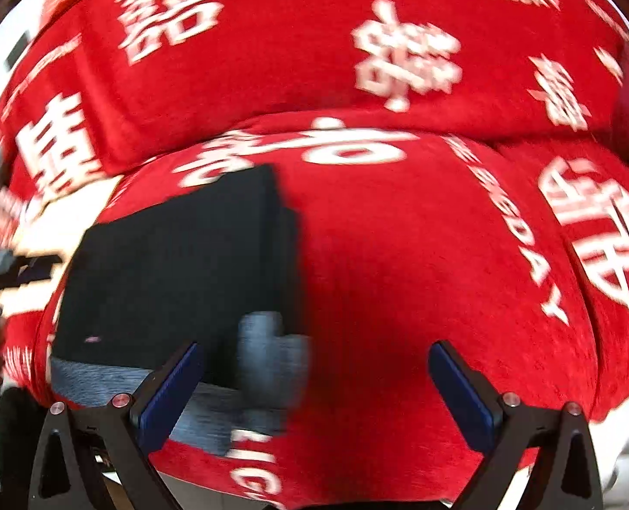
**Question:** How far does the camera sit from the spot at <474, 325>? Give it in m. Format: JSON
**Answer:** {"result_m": 0.168}

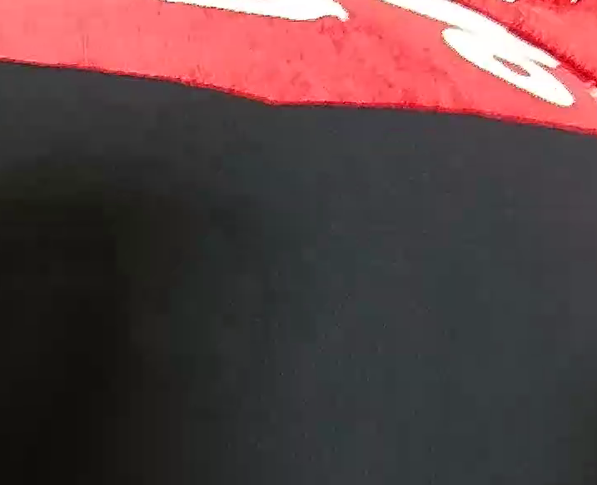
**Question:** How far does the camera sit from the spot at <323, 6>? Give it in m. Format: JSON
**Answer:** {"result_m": 0.275}

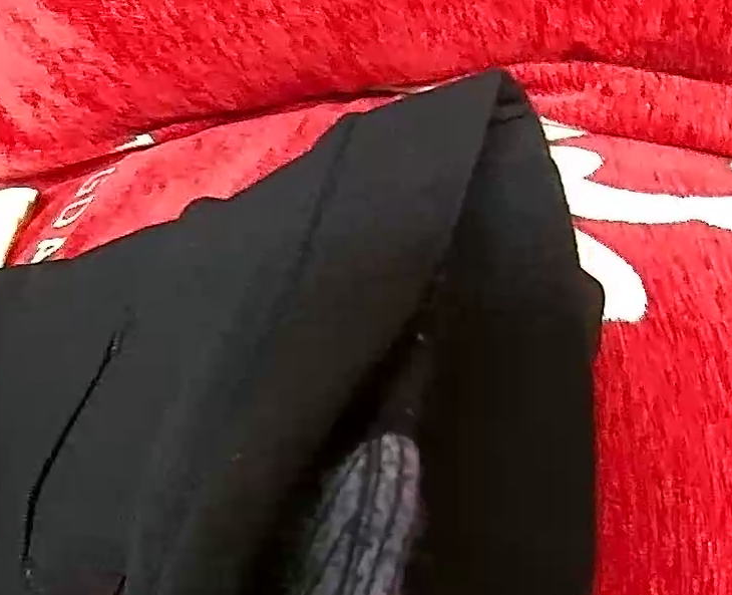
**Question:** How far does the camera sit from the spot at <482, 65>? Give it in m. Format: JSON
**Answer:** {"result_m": 0.334}

